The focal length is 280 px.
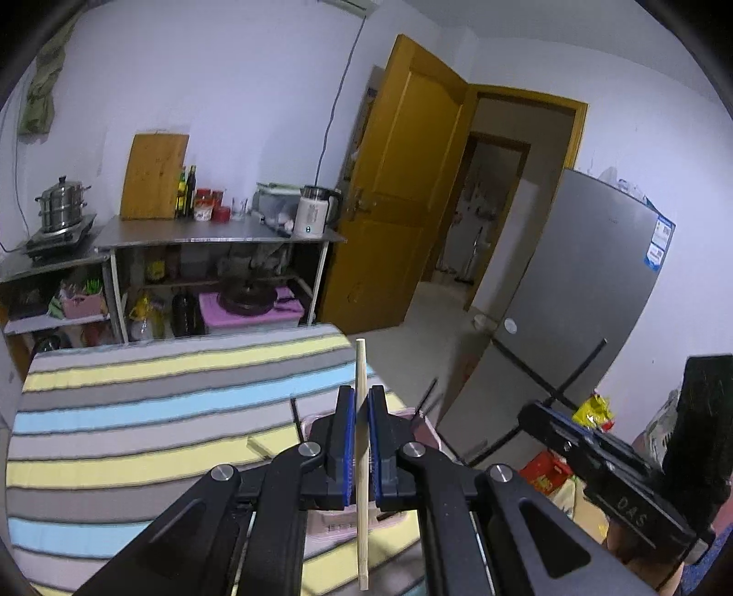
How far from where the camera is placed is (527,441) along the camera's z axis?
96.0 cm

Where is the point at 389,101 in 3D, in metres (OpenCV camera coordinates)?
(0.137, -1.129, 1.126)

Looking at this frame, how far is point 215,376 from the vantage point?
448mm

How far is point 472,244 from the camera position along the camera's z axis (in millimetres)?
3748

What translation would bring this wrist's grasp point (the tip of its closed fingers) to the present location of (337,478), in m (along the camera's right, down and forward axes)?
(-0.007, 0.011, -0.059)

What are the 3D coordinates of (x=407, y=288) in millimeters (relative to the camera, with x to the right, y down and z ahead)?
(332, -241, 2081)

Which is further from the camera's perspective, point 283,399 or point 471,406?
point 471,406

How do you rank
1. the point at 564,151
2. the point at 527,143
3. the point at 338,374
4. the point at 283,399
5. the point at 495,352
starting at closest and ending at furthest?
the point at 283,399 < the point at 338,374 < the point at 495,352 < the point at 564,151 < the point at 527,143

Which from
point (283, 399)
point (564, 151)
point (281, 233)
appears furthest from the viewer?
point (564, 151)

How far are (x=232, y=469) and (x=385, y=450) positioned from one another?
0.046 m

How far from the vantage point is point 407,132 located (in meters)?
1.297

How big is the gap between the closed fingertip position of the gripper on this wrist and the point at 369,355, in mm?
1710

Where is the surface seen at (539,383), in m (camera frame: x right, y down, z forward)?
(0.681, 0.244, 0.912)

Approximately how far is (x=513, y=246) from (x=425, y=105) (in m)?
1.790

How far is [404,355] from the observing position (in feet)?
6.371

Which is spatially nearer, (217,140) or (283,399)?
(283,399)

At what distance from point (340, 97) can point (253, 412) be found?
67.57 inches

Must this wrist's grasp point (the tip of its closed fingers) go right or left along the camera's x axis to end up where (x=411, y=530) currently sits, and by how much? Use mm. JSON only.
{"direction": "right", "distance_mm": 67}

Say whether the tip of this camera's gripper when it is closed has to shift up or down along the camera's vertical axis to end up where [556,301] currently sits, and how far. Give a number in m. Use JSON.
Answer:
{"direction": "up", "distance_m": 0.104}

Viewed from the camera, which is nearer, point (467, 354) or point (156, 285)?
point (156, 285)

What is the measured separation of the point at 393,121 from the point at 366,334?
142.4 cm

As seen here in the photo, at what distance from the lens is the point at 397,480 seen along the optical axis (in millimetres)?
70

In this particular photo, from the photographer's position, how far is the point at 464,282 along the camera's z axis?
383.2cm

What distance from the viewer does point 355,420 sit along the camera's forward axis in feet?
0.357

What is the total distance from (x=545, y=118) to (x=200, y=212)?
10.172ft

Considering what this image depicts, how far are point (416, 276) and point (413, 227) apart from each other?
1.400ft

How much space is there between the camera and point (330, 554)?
25.2cm
